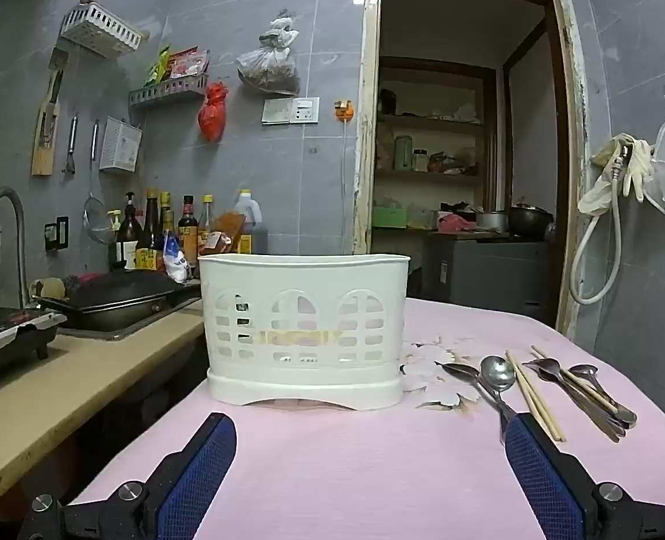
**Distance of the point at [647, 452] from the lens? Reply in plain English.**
6.7 inches.

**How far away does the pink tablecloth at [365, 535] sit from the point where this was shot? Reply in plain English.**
I'd say 5.6 inches.

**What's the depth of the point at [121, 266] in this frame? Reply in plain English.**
It's roughly 26.7 inches from the lens.

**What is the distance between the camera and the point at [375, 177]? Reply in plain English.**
About 90.7 inches from the camera.

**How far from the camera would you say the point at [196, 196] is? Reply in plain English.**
Roughly 41.7 inches.

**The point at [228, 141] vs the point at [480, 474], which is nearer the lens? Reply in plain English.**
It's the point at [480, 474].

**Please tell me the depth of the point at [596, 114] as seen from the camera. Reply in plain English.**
It's 34.3 inches away.

